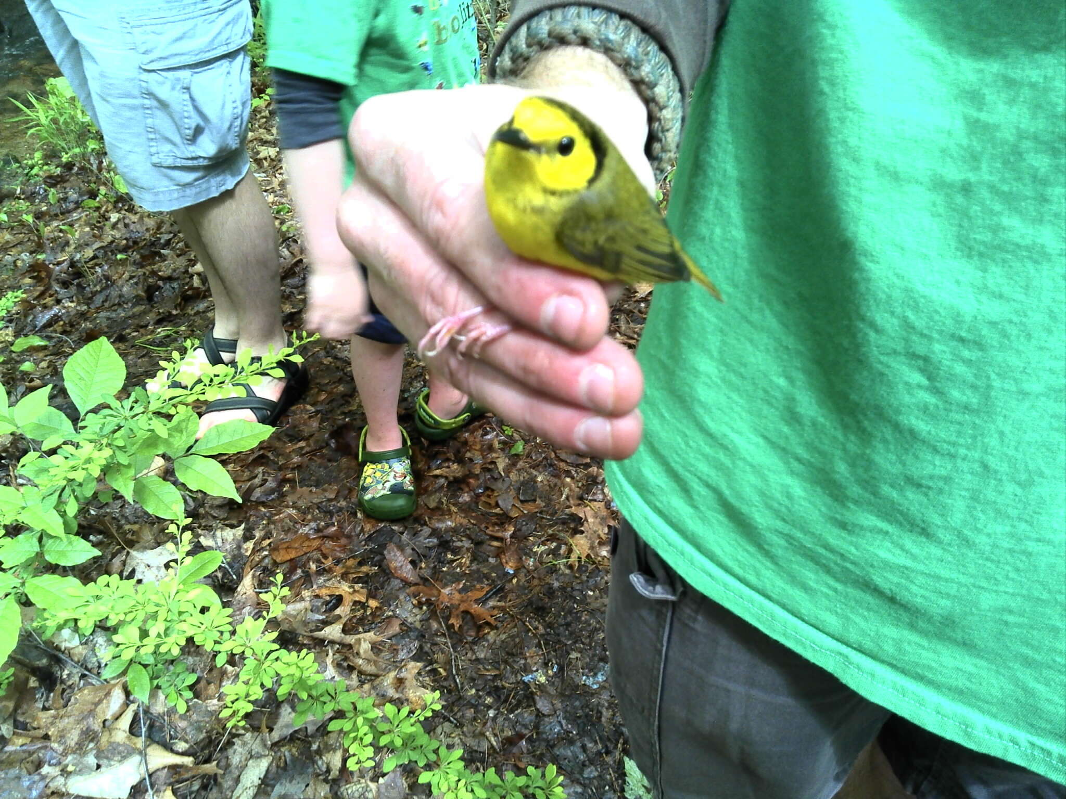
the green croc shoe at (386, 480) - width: 0.1 m
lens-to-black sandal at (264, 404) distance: 1.5 m
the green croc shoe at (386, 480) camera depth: 1.4 m
